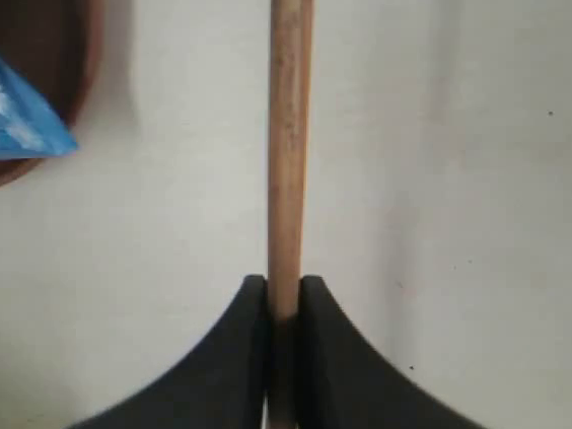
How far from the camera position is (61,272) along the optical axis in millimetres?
225

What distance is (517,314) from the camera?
0.194m

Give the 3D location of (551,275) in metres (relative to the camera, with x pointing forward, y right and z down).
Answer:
(0.188, 0.096, 0.022)

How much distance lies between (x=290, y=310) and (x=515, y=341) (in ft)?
0.435

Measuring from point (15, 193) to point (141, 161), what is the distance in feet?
0.205

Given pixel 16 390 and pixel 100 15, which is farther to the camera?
pixel 16 390

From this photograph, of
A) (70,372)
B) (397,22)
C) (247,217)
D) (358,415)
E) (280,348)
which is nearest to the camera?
(358,415)

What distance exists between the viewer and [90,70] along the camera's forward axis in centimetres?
18.1

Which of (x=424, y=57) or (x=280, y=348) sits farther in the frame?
(x=424, y=57)

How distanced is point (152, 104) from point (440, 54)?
111 millimetres

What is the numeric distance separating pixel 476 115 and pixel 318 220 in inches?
2.71

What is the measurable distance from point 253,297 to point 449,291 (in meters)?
0.115

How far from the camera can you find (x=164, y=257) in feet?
0.703

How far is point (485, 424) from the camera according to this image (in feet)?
0.688

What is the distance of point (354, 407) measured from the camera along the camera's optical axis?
6.7 cm

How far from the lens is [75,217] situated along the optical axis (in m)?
0.217

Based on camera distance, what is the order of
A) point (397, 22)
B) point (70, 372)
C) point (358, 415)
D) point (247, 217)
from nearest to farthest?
point (358, 415), point (397, 22), point (247, 217), point (70, 372)

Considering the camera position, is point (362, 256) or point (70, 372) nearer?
point (362, 256)

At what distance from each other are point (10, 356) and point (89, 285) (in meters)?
0.061

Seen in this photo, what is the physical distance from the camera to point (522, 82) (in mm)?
173

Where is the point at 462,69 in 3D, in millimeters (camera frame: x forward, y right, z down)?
(175, 62, -51)

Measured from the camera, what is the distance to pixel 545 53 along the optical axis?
16.9cm

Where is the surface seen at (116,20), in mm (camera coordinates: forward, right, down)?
(192, -67, -76)
